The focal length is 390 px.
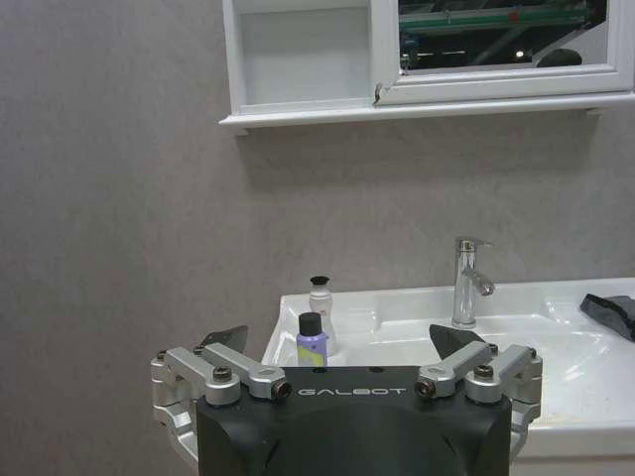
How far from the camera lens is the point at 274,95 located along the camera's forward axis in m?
0.830

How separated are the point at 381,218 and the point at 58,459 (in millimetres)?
996

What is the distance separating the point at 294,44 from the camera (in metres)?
0.820

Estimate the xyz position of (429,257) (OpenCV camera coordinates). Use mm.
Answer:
(245, 32, 869)

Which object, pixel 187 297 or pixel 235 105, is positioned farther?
pixel 187 297

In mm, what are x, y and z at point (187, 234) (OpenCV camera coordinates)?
(-298, -19, 870)

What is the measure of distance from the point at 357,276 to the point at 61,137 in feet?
2.369

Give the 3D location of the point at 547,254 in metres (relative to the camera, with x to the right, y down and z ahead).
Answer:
(0.512, 0.026, 0.867)

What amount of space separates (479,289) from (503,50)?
0.457 metres

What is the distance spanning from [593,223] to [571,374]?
1.128 ft

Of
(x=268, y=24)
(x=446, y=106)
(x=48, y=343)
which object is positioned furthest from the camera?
(x=48, y=343)

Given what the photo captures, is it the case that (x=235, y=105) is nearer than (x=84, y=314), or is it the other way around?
(x=235, y=105)

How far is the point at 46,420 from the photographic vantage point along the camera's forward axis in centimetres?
94.3

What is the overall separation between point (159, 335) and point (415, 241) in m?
0.635

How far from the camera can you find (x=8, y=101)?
83.0 cm

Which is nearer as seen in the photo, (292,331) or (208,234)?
(292,331)

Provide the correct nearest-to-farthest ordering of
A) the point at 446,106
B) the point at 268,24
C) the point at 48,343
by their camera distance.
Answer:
1. the point at 446,106
2. the point at 268,24
3. the point at 48,343

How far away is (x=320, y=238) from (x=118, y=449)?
0.734 m

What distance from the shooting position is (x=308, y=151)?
2.752ft

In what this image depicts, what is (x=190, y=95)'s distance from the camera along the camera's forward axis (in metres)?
0.824

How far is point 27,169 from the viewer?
852mm

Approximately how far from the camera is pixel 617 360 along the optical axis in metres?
0.680

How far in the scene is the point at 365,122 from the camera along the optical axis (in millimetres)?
825
